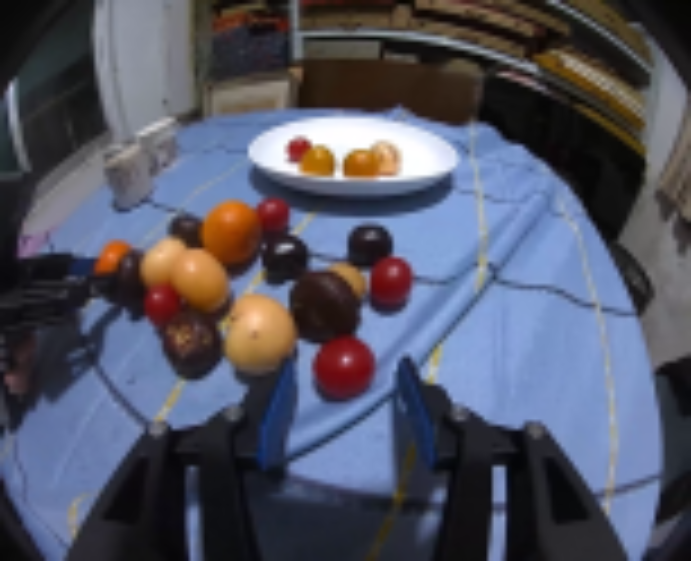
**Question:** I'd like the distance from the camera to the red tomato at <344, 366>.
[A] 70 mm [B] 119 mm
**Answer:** B

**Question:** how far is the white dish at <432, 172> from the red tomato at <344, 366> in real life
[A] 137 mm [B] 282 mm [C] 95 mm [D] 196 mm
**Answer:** D

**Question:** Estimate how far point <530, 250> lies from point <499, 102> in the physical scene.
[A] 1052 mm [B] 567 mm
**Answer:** A

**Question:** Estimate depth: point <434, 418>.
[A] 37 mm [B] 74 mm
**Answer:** B

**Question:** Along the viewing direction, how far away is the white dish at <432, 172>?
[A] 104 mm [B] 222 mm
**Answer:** B

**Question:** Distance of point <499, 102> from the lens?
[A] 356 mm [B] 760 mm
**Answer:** B

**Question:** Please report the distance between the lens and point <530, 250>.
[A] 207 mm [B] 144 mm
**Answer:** A

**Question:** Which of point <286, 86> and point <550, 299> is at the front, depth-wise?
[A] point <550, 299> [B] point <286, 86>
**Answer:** A

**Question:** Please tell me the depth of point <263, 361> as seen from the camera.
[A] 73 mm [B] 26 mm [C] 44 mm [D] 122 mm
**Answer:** D

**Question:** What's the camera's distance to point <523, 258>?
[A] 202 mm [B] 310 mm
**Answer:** A

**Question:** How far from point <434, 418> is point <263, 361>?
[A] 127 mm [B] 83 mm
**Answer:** B

